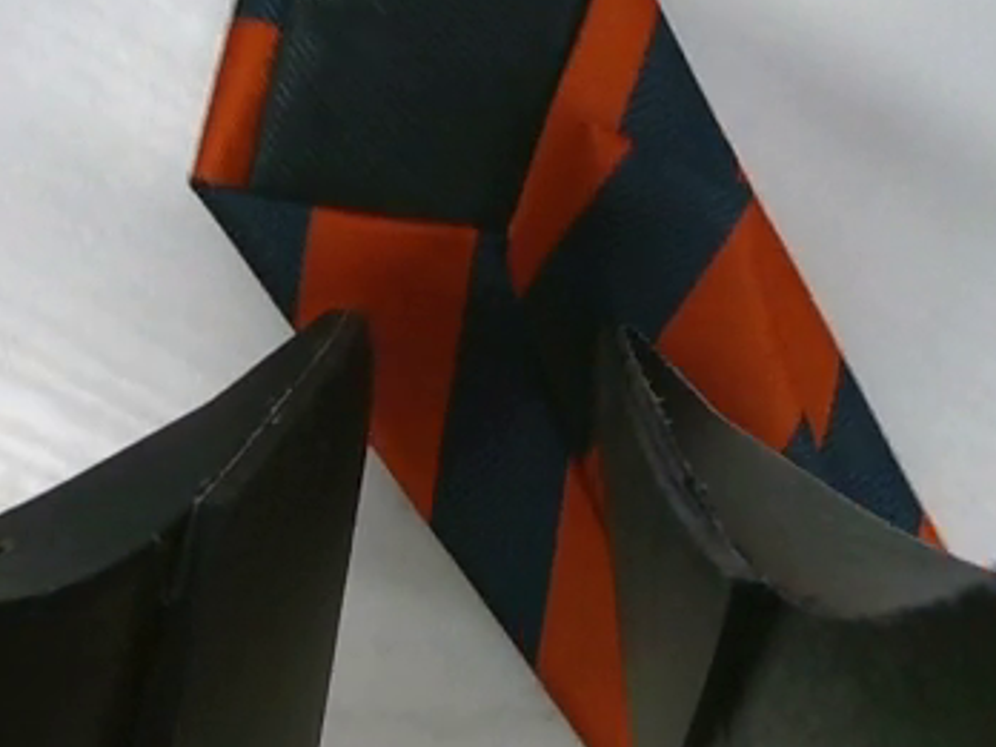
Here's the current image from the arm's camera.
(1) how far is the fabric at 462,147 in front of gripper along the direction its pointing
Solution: Approx. 2.6cm
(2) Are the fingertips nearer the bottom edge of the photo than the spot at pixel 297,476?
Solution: No
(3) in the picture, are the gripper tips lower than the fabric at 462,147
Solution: Yes
